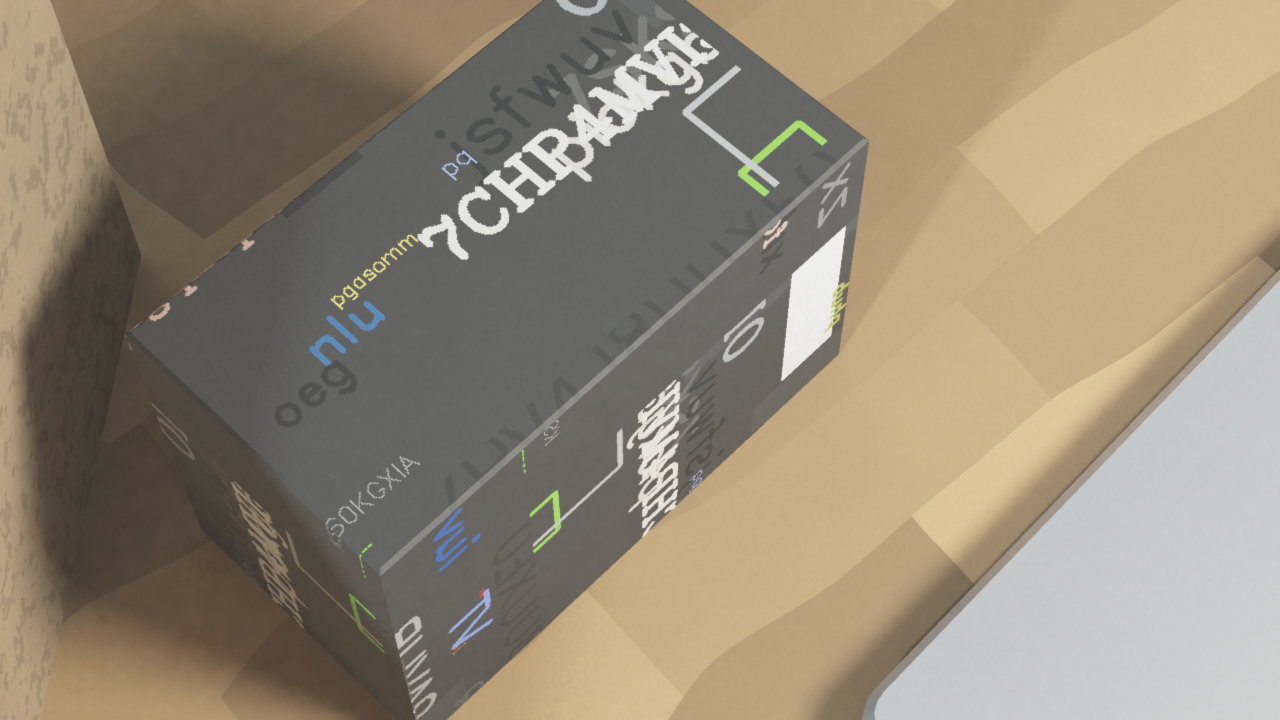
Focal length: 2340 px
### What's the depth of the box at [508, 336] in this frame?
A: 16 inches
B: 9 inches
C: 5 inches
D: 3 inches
A: 16 inches

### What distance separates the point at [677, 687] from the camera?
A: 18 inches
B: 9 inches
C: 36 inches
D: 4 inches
A: 18 inches

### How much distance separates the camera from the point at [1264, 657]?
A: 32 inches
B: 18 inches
B: 18 inches

